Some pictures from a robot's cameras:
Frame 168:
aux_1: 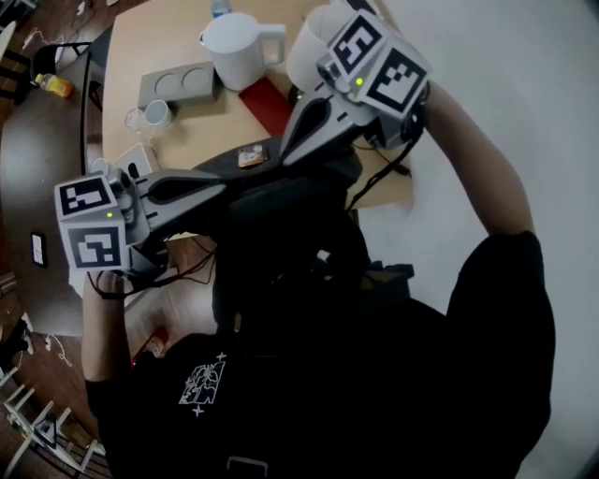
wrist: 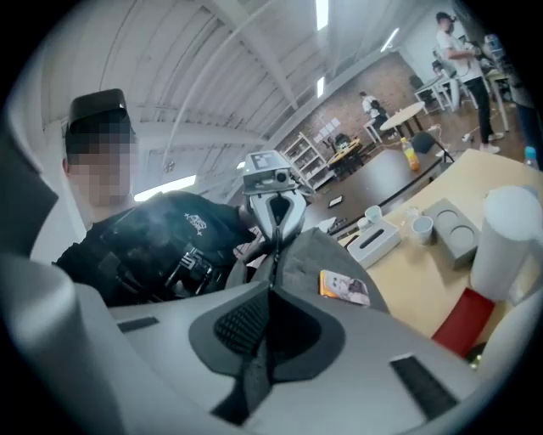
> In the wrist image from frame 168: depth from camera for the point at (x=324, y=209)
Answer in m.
1.30 metres
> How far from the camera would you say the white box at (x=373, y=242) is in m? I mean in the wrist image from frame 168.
0.47 metres
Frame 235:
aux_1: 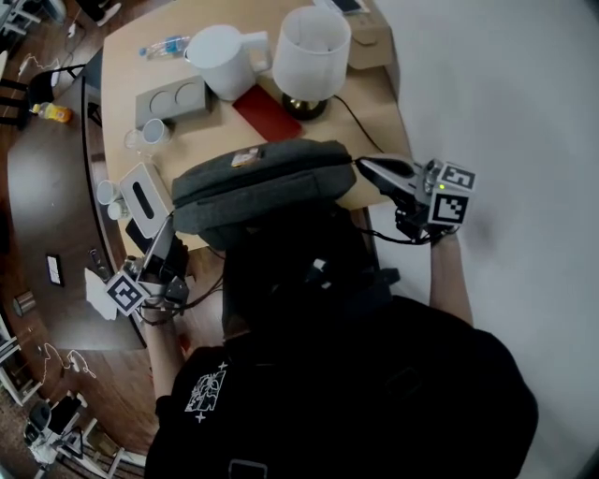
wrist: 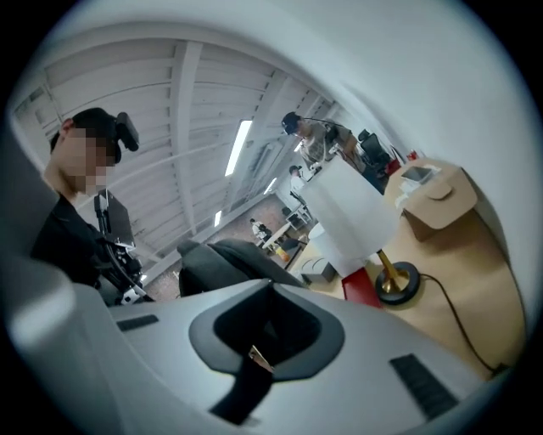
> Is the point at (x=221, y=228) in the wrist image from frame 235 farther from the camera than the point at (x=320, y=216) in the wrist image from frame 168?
yes
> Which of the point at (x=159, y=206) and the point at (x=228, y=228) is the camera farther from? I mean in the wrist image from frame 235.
the point at (x=228, y=228)
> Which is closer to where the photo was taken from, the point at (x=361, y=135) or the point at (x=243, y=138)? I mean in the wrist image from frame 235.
the point at (x=243, y=138)
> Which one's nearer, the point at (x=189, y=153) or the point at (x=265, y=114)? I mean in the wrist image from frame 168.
the point at (x=189, y=153)
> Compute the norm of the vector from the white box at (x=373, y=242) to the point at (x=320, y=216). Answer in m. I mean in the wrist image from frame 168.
0.80 metres
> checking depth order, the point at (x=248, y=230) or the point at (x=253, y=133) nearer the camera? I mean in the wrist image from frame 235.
the point at (x=253, y=133)
